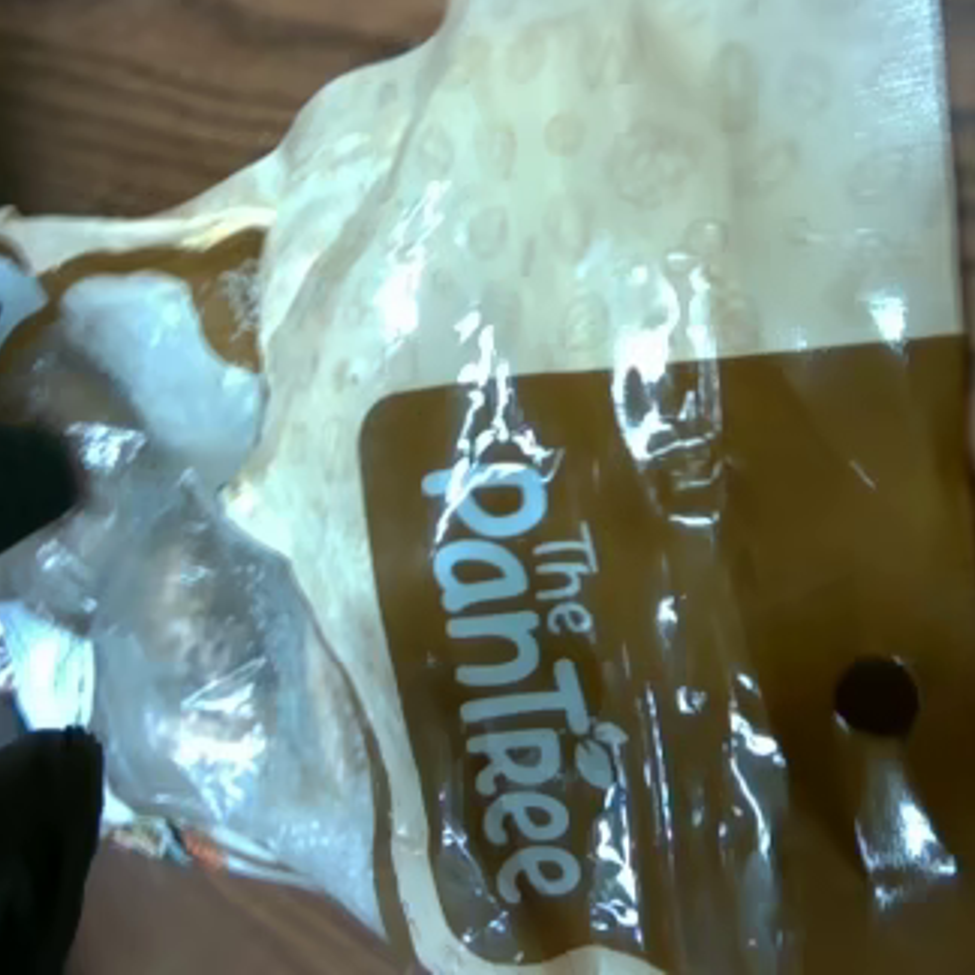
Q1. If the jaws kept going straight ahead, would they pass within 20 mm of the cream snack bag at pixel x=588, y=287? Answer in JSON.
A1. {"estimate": false}

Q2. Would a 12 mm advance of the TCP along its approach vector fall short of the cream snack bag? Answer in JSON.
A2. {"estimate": true}

